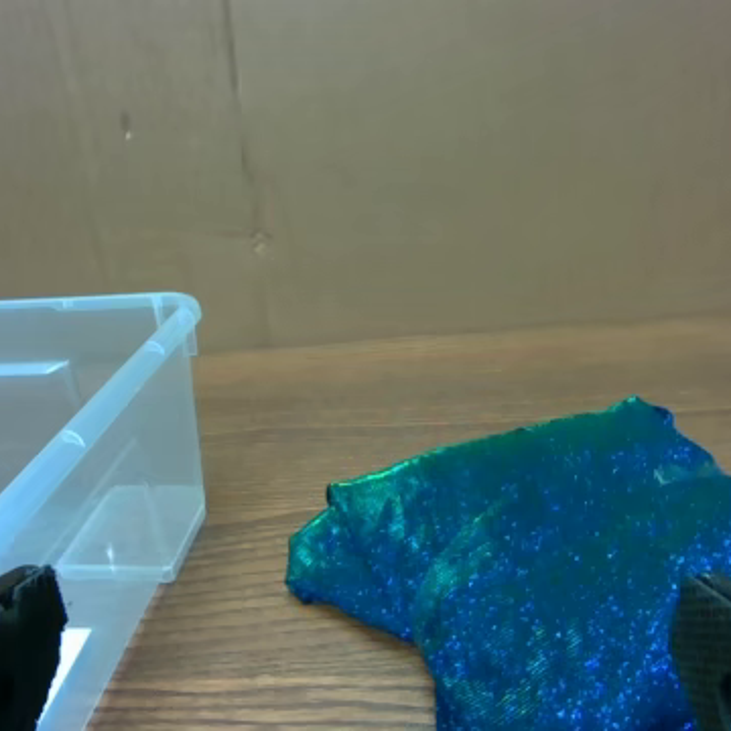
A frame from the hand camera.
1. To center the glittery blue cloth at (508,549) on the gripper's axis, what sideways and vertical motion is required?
You'd move 0.062 metres to the right and 0.124 metres down.
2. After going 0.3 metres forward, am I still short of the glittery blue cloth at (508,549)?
no
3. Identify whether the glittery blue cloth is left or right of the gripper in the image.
Right, that's it.
